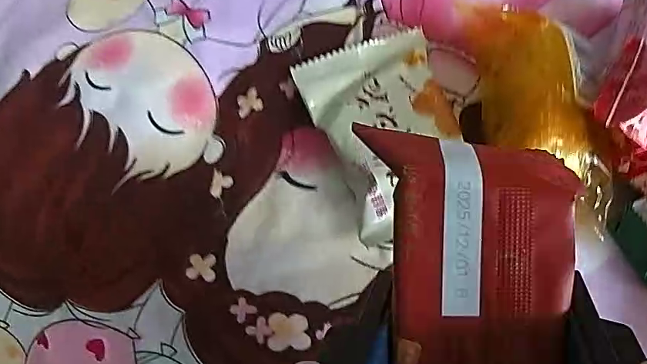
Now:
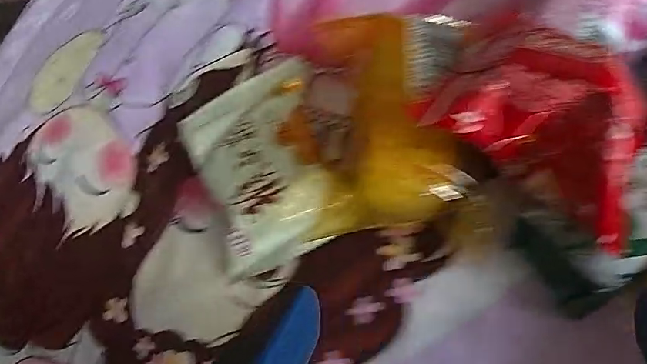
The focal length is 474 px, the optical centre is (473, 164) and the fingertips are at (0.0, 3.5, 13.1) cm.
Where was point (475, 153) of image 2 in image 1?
[614, 150]
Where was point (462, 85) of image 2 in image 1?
[626, 97]
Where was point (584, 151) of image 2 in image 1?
out of view
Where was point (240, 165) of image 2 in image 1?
[379, 126]
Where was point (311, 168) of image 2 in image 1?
[455, 140]
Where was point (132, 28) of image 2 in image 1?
out of view
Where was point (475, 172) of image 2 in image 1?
[608, 165]
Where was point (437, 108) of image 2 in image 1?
[612, 113]
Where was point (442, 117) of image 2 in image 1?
[612, 118]
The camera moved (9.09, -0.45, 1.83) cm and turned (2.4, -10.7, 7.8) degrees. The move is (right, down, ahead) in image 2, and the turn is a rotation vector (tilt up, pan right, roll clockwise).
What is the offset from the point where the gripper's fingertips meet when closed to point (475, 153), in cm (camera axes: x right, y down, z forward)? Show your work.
In image 1: (614, 150)
Lens distortion: small
With the camera's turn undone = (614, 150) rotated by (-2.4, 10.7, -7.8) degrees = (715, 143)
Parallax in x = 715 − 475 = 240 px
Pixels from centre = 715 − 473 = 242 px
Depth = (focal length × move right − pixels from centre × move ahead) / parallax = (474 × 9.09 − 242 × 1.83) / 240 = (4308.66 − 442.86) / 240 = 3865.8 / 240 = 16.1 cm
Right of the camera = (x − centre x) × depth / focal length = (475 − 473) × 16.1 / 474 = 0.1 cm
Down from the camera = (y − centre y) × depth / focal length = (153 − 164) × 16.1 / 474 = -0.4 cm
Offset = (right, down, depth) − fingertips = (0.1, -0.4, 16.1) − (0.0, 3.5, 13.1) = (0.1, -3.9, 3.0) cm
Between the fingers? no
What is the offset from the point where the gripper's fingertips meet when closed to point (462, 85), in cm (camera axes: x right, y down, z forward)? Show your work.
In image 1: (626, 97)
Lens distortion: small
With the camera's turn undone = (626, 97) rotated by (-2.4, 10.7, -7.8) degrees = (719, 85)
Parallax in x = 719 − 462 = 257 px
Pixels from centre = 719 − 473 = 246 px
Depth = (focal length × move right − pixels from centre × move ahead) / parallax = (474 × 9.09 − 246 × 1.83) / 257 = (4308.66 − 450.18) / 257 = 3858.48 / 257 = 15.0 cm
Right of the camera = (x − centre x) × depth / focal length = (462 − 473) × 15.0 / 474 = -0.3 cm
Down from the camera = (y − centre y) × depth / focal length = (85 − 164) × 15.0 / 474 = -2.5 cm
Offset = (right, down, depth) − fingertips = (-0.3, -2.5, 15.0) − (0.0, 3.5, 13.1) = (-0.3, -6.0, 1.9) cm
Between the fingers? no
